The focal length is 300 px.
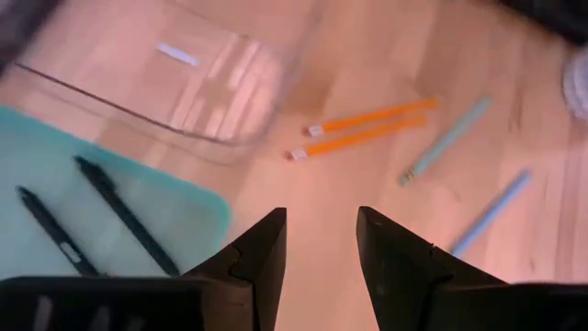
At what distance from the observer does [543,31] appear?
0.44 metres

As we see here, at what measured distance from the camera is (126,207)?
264 millimetres

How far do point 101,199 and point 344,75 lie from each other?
0.28m

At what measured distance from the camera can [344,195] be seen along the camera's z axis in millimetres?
313

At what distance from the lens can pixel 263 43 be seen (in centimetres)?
33.3

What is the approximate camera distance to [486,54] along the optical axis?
15.83 inches

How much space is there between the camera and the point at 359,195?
316 mm

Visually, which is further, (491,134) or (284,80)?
(491,134)

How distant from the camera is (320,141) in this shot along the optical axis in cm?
32.0

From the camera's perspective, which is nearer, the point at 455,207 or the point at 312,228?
the point at 312,228

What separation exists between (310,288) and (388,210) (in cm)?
11.5

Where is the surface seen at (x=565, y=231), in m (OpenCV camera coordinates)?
(0.333, 0.078, 0.365)

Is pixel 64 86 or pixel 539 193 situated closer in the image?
pixel 64 86

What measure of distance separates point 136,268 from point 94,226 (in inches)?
2.04

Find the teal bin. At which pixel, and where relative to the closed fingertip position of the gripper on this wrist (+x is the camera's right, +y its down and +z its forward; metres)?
(188, 215), offset (-0.110, 0.024, 0.165)

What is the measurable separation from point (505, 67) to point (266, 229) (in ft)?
1.52

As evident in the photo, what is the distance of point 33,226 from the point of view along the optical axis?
9.63 inches

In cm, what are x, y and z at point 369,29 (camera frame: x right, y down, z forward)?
(9.1, -17.3, 36.9)
